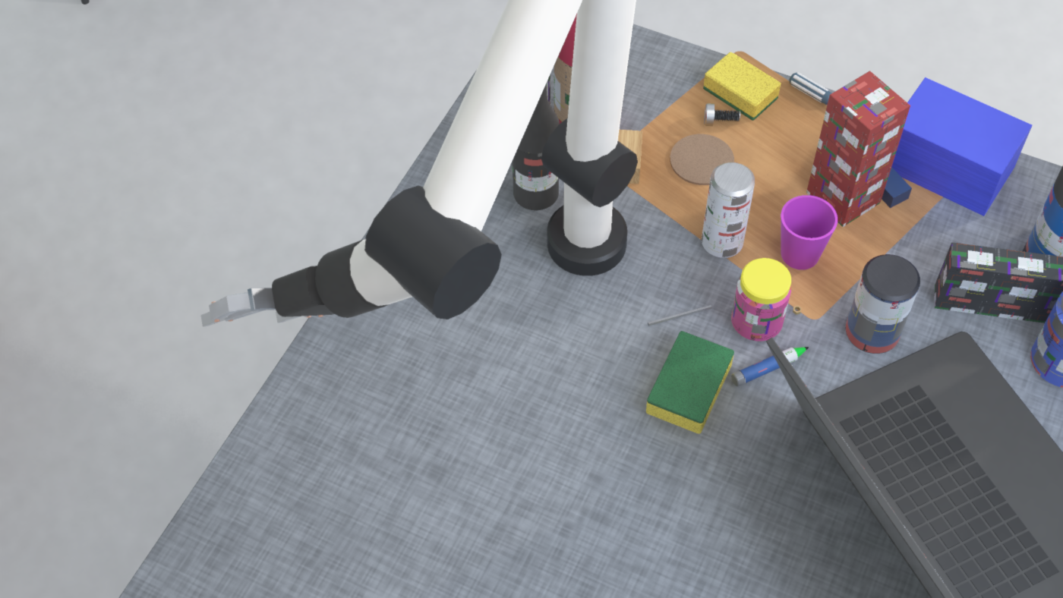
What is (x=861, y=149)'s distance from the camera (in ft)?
5.533

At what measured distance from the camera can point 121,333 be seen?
2.466 meters

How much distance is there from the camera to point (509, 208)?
1.835 m

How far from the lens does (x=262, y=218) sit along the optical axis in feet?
8.540

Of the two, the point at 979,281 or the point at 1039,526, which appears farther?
the point at 979,281

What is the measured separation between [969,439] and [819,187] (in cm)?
38.0

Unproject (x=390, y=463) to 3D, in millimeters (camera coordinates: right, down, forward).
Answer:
(-163, 190, 1630)

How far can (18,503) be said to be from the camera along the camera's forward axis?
2.286 m

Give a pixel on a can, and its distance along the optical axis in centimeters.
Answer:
(727,209), 169.8 centimeters

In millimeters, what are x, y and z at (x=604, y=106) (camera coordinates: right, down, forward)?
(80, -211, 1547)

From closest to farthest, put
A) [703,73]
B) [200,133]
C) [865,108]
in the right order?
[865,108] < [703,73] < [200,133]

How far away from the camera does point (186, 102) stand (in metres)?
2.765

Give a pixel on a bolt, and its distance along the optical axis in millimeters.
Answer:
[719,114], 1893 millimeters

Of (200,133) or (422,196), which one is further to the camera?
(200,133)

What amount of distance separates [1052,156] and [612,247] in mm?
1280

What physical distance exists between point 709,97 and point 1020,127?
1.342 ft

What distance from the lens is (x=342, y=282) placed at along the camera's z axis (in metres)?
1.195

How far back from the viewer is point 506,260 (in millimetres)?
1788

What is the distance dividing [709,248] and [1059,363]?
0.436 m
